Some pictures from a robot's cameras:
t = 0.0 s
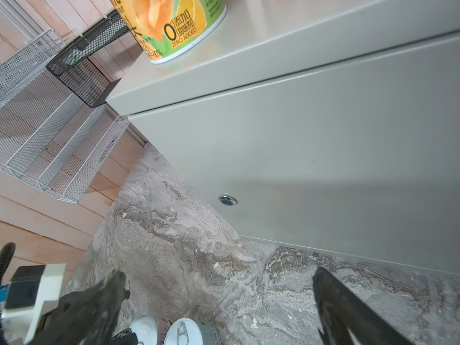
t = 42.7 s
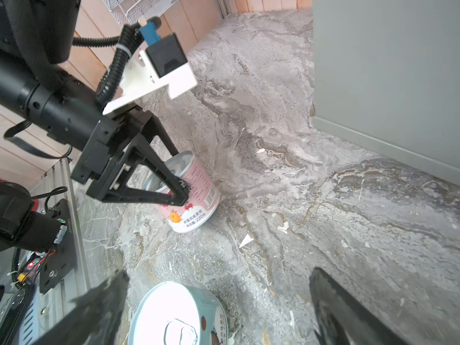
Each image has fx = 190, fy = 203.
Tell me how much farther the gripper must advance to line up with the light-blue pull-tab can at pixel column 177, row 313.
3.7 cm
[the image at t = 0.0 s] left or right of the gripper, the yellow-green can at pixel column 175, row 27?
Left
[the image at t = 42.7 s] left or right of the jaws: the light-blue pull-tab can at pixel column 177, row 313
Left
